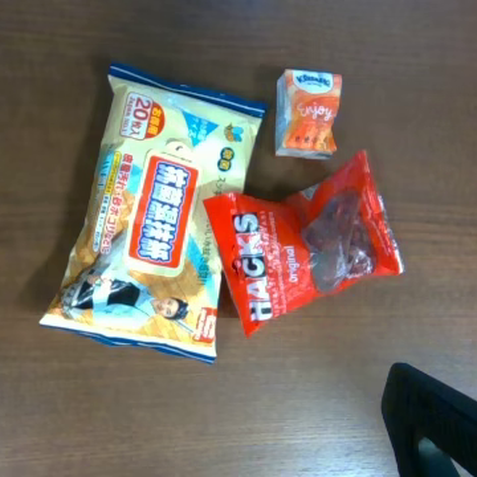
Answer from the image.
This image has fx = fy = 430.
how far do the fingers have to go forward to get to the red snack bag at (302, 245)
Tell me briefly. Roughly 237 mm.
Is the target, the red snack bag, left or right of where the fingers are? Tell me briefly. From what I can see, right.
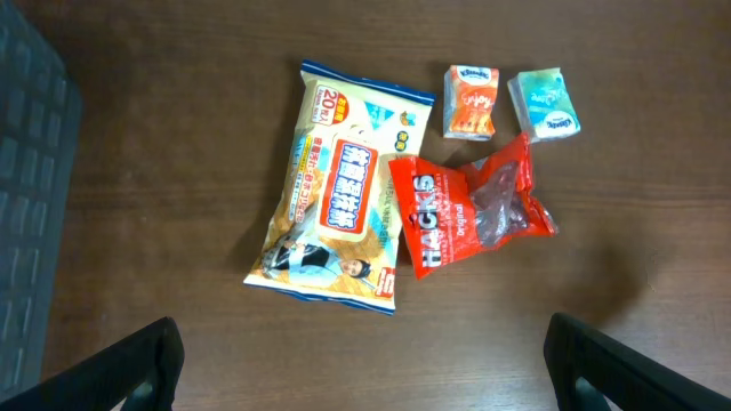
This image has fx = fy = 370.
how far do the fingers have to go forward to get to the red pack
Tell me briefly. Roughly 243 mm.
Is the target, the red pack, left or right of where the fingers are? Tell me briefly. From what I can see, right.
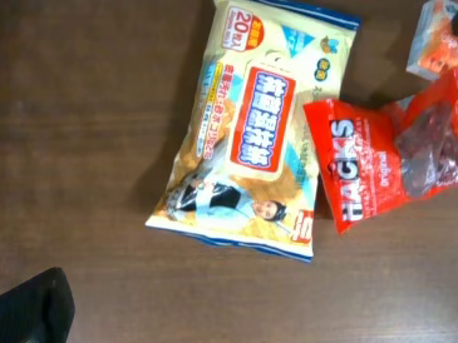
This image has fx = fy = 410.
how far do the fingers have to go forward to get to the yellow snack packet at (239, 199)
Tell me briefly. Roughly 200 mm.
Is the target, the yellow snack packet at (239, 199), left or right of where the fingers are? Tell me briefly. From what I can see, left.
